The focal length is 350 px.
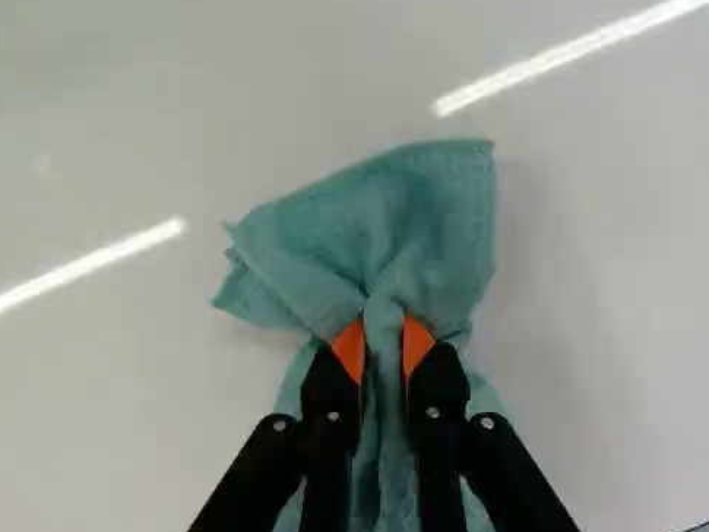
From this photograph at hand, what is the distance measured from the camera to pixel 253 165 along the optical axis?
0.767 feet

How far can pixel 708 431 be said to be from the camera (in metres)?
0.182

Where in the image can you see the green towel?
[404, 209]

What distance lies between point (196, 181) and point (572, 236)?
0.241 metres

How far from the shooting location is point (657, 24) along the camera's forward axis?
0.195 metres

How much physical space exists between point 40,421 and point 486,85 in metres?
0.374

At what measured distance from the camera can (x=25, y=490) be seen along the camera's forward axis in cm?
25.1

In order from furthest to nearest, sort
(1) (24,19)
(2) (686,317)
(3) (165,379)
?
(1) (24,19), (3) (165,379), (2) (686,317)

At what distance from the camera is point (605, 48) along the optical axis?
0.199 metres

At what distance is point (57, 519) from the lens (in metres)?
0.246

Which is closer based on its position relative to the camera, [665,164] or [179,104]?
[665,164]

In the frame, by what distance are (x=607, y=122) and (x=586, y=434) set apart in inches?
7.36

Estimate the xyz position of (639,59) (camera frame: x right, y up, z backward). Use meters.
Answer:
(0.171, 0.124, -0.196)

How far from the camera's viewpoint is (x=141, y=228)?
24.5 cm

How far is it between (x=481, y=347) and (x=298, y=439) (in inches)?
5.08

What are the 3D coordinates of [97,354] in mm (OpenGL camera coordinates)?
(-174, -60, -246)

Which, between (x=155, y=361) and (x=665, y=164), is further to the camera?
(x=155, y=361)

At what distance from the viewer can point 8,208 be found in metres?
0.263
